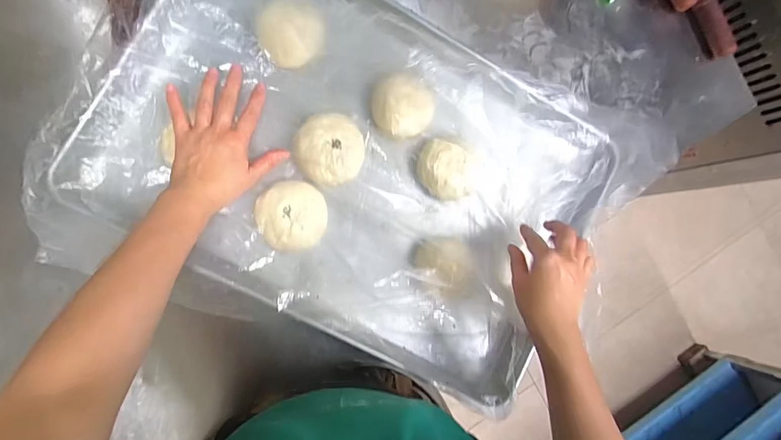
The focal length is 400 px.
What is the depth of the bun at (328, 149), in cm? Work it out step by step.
Endpoints: (292, 149), (365, 149)
True size ≈ 9.3 cm
Size in pixels = 365 - 292 = 73 px
Depth = focal length · true size / size in pixels = 400 · 9.3 / 73 = 51.0 cm
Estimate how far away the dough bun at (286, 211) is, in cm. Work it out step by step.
Endpoints: (253, 215), (328, 215)
True size ≈ 9.3 cm
Size in pixels = 328 - 253 = 75 px
Depth = focal length · true size / size in pixels = 400 · 9.3 / 75 = 49.6 cm
